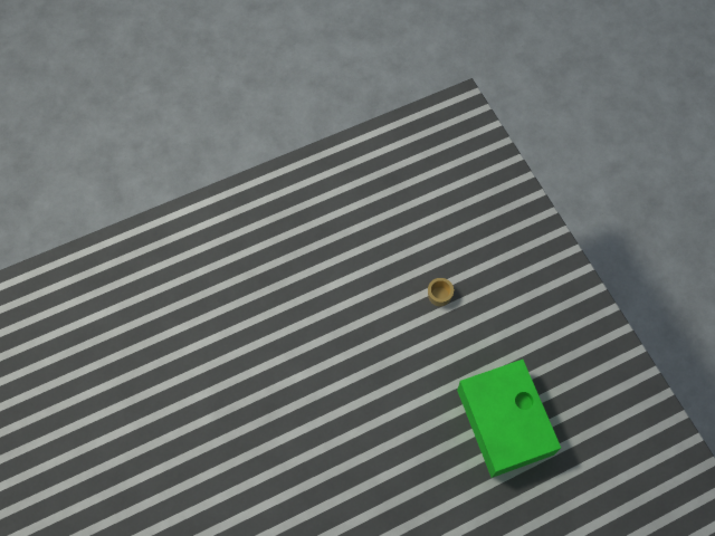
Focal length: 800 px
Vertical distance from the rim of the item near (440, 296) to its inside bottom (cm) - 1.9 centimetres
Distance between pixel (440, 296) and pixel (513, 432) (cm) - 20.8 centimetres
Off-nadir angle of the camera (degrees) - 24 deg
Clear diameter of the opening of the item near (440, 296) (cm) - 2.6 centimetres
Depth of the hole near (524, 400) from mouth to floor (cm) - 1.3 centimetres
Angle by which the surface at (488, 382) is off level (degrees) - 0 deg
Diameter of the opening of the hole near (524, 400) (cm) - 2.2 centimetres
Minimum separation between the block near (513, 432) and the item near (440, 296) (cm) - 11.0 centimetres
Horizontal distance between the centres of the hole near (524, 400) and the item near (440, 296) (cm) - 17.9 centimetres
